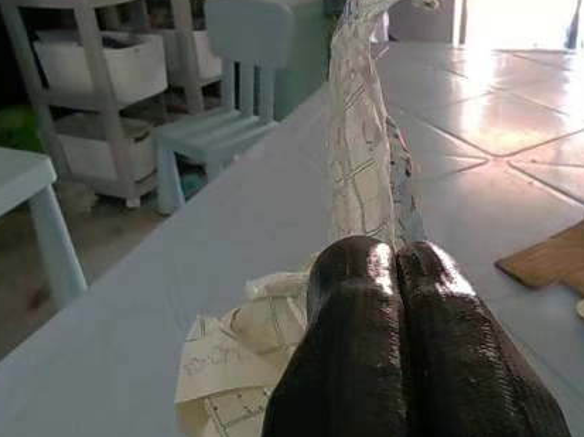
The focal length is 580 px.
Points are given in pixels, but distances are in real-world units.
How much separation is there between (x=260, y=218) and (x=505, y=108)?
291 millimetres

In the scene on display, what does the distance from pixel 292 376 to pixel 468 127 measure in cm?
42.8

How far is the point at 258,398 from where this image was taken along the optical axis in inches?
5.06

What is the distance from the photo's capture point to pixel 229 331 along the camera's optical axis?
13.7cm

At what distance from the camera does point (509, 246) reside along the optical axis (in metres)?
0.294

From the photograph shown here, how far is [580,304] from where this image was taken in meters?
0.238

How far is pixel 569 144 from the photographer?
1.375 feet

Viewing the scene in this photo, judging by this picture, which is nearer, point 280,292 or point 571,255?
point 280,292

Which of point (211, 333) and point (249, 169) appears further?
point (249, 169)

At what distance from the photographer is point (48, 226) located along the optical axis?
3.895 ft

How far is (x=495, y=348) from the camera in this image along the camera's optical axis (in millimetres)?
65

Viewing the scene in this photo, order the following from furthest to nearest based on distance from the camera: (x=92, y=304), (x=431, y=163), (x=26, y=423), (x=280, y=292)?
(x=431, y=163)
(x=92, y=304)
(x=26, y=423)
(x=280, y=292)

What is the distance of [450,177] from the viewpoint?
37.8cm

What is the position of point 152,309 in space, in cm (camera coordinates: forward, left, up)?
(26.4, 6.2, -4.1)

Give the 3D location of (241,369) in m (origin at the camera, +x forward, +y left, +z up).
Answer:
(0.131, 0.011, -0.034)

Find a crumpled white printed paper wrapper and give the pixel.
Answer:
(366,119)

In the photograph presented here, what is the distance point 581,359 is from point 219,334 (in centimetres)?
15.4

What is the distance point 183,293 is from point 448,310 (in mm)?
215
